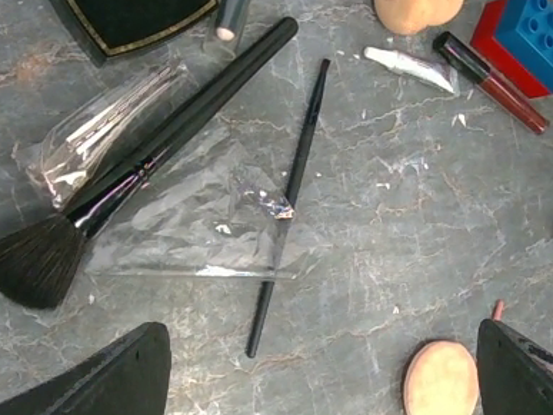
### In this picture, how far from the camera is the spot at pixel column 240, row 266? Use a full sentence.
Seen from the camera, the spot at pixel column 240, row 266 lies at a depth of 31.4 cm.

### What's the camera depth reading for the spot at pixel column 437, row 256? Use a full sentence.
Along the camera's viewing axis, the spot at pixel column 437, row 256 is 38.0 cm out.

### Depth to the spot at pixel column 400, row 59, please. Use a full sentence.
The depth at the spot at pixel column 400, row 59 is 35.6 cm.

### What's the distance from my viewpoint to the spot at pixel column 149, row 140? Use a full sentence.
The distance between the camera and the spot at pixel column 149, row 140 comes out to 29.3 cm.

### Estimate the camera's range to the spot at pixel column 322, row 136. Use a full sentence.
From the viewpoint of this photo, the spot at pixel column 322, row 136 is 34.3 cm away.

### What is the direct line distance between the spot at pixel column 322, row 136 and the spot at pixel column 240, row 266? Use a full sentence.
Taking depth into account, the spot at pixel column 322, row 136 and the spot at pixel column 240, row 266 are 8.6 cm apart.

